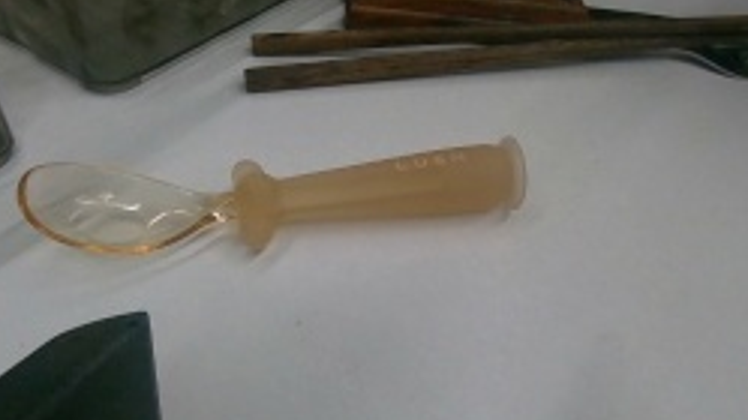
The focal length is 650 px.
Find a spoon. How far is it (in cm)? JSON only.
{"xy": [103, 211], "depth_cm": 17.6}
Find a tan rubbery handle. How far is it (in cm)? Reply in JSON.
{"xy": [467, 181], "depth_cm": 18.4}
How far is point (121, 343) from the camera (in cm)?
7.4
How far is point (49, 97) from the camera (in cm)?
20.4
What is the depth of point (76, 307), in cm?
15.7
